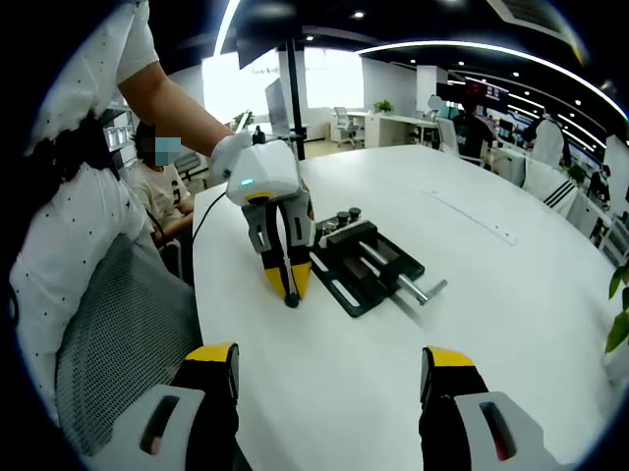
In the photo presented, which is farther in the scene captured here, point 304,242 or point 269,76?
point 269,76

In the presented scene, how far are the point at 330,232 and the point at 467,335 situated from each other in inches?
9.34

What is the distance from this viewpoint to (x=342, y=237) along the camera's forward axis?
11.45 inches

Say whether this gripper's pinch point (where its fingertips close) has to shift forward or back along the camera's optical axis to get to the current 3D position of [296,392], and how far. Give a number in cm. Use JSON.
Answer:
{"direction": "forward", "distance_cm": 4.7}

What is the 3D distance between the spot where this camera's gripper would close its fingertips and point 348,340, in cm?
10.4

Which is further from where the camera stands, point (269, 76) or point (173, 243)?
point (269, 76)

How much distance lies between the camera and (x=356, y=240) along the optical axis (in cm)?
29.7

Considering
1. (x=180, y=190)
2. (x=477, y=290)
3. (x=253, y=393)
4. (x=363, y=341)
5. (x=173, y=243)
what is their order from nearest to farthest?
(x=253, y=393), (x=363, y=341), (x=477, y=290), (x=173, y=243), (x=180, y=190)

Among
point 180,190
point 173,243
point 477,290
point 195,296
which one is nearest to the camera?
point 477,290

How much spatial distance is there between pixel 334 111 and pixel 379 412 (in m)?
4.413

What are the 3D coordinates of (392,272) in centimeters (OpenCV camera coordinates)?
(8.5, 3.0, 24.3)

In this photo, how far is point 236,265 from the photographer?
0.326m

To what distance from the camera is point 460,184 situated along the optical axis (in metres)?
0.549

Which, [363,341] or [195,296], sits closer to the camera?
[363,341]

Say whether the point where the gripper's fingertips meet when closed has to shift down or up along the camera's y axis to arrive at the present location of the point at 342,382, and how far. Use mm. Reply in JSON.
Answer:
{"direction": "down", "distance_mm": 75}

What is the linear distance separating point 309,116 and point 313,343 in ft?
15.278

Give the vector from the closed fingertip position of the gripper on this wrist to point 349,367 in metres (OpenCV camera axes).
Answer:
(0.024, 0.064, 0.067)

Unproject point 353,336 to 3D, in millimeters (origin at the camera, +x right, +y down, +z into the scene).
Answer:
(35, 101, 222)

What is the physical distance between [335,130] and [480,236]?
14.209ft

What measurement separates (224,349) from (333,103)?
4.916m

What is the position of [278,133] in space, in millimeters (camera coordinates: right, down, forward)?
(-191, -496, 798)

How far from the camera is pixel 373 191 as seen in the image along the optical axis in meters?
0.503

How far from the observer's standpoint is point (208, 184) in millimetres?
2967

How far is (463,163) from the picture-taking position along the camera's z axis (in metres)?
0.755

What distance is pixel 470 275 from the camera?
270 mm

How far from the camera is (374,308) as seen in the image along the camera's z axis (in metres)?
0.248

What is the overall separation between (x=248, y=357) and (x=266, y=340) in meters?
0.032
